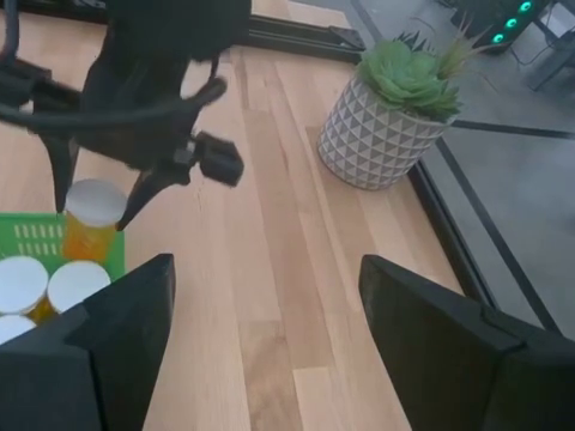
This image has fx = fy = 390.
Prompt: Tell me whether the green basket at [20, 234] sits left of the fingers.
[A] No
[B] Yes
Response: B

Prompt: Do we move right or left to line up with the white cap at [79, 280]?
[A] right
[B] left
Response: B

